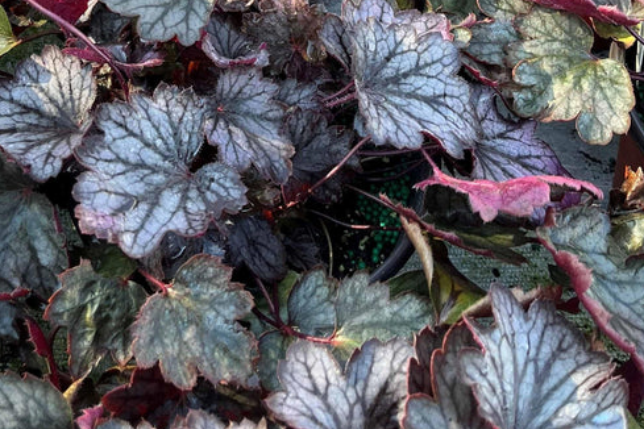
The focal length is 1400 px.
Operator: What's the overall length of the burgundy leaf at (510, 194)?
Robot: It measures roughly 8.5 cm.
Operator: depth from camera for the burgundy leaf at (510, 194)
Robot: Its depth is about 64.7 cm.
